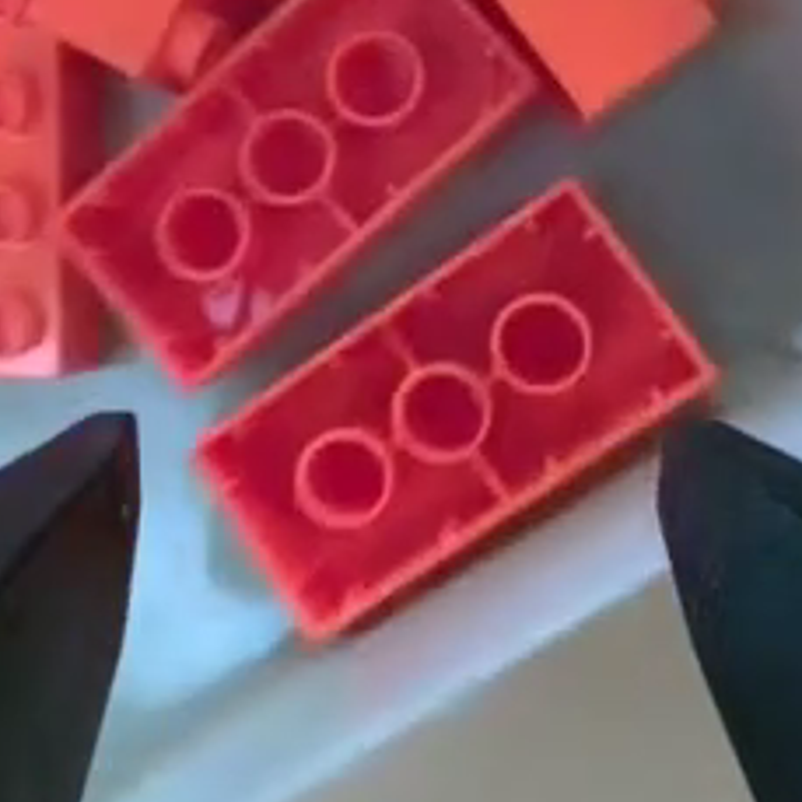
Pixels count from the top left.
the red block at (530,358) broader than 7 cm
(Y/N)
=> N
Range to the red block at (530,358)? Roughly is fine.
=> Roughly 15 cm from the viewpoint.
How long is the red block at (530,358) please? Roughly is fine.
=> 6 cm or so.
